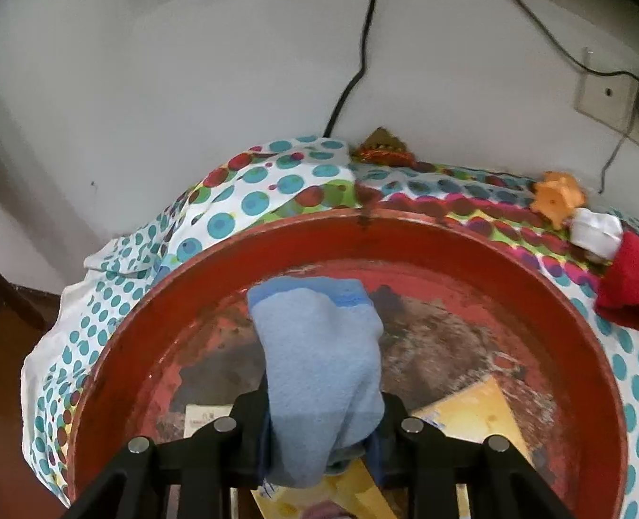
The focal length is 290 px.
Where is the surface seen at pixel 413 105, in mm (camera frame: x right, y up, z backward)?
(101, 169, -271)

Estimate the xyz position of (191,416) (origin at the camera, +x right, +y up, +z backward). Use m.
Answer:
(-0.064, -0.076, -0.118)

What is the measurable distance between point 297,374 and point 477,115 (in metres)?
0.32

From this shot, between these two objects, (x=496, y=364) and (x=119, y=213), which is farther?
(x=119, y=213)

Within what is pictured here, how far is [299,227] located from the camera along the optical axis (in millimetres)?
195

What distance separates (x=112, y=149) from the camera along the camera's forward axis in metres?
0.36

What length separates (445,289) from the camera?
190mm

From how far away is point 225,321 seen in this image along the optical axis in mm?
188

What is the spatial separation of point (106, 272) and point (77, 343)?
14.7cm

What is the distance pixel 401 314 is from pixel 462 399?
2.96 inches

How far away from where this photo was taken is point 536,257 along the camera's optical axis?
0.670ft

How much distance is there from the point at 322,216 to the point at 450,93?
209 mm

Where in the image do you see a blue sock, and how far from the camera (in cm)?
[319,363], 8.3 cm

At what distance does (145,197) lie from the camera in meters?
0.43

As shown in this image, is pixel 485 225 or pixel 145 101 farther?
pixel 145 101

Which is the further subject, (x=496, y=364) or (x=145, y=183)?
(x=145, y=183)

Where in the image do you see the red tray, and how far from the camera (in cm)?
[132, 325], 15.2 cm

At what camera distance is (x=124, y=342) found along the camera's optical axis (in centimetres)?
14.7

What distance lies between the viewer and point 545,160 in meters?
0.27
